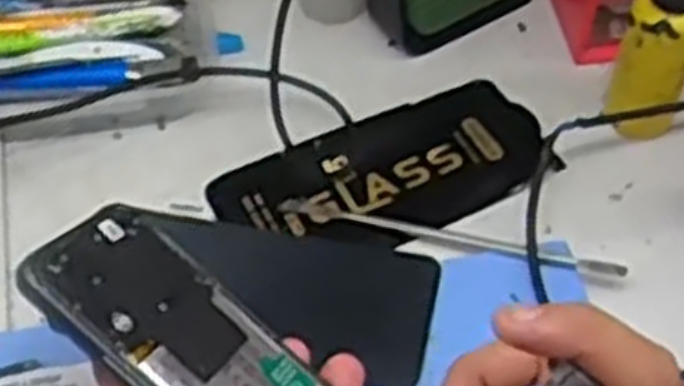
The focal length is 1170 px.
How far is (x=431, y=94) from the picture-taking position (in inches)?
24.23

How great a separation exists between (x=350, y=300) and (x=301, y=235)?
0.042 m

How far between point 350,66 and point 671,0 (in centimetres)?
17.9

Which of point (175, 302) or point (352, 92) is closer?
point (175, 302)

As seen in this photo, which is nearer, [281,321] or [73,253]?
[73,253]

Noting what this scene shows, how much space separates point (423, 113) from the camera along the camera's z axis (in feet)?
1.969

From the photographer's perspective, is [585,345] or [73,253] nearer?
[585,345]

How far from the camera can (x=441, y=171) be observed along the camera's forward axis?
0.574 m

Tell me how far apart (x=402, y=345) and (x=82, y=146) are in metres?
0.192

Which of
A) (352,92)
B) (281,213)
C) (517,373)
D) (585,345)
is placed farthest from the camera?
(352,92)

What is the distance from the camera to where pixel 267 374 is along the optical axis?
42.9 centimetres

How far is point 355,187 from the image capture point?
56.6cm

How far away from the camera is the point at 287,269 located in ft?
1.759

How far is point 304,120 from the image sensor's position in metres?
0.574

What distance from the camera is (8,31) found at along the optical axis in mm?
579

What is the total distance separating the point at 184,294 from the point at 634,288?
21.4cm

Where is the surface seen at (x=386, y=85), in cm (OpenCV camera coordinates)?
(2.4, -5.7, 61.6)

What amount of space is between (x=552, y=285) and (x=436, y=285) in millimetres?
53

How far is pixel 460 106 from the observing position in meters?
0.601

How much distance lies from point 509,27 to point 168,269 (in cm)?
28.0

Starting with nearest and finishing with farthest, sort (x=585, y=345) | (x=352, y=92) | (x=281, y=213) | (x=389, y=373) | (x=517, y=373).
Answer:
1. (x=585, y=345)
2. (x=517, y=373)
3. (x=389, y=373)
4. (x=281, y=213)
5. (x=352, y=92)

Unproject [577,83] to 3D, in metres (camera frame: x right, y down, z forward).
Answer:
(0.125, -0.058, 0.614)

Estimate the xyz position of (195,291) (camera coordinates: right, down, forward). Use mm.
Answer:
(-54, 36, 435)
